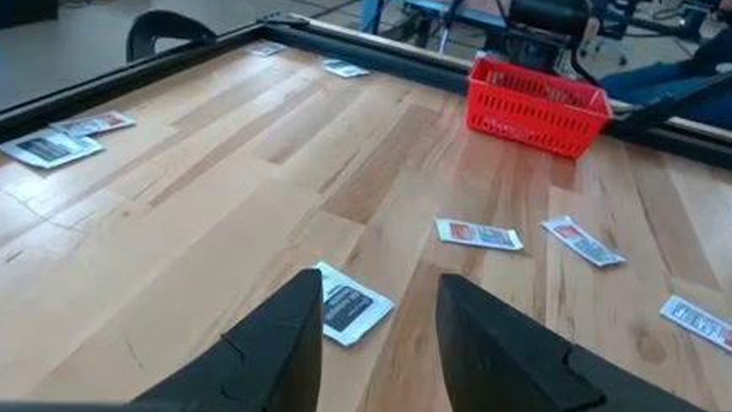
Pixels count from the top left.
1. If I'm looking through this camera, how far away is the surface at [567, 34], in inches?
25.6 inches.
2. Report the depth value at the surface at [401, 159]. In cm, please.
51.5 centimeters.
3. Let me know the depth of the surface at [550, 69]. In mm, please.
673 millimeters.
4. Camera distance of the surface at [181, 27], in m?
0.633 meters.
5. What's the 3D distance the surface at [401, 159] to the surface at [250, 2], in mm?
3405 millimeters.
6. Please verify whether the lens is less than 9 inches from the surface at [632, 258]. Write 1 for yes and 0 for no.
0
